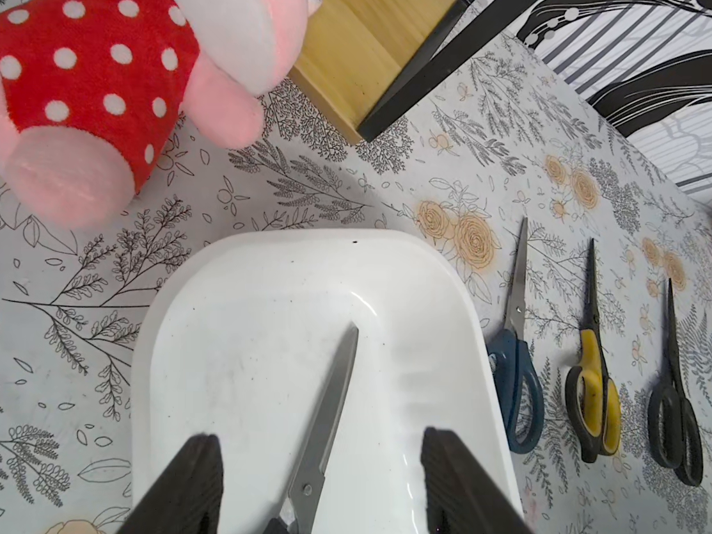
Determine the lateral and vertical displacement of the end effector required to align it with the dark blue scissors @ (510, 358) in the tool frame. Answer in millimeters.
In the end effector's frame, pointing the fingers straight at the dark blue scissors @ (510, 358) calls for a shift of 131 mm right and 129 mm down.

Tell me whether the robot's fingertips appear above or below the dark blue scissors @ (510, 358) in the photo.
The robot's fingertips appear below the dark blue scissors @ (510, 358) in the photo.

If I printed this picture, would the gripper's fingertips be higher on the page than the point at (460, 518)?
Yes.

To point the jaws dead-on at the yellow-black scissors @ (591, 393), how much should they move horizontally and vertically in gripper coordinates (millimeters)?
It's 206 mm right and 174 mm down in the gripper's frame.

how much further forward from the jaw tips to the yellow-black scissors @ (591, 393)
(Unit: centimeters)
16.6 cm forward.

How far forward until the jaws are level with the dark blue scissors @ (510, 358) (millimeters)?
154 mm ahead.

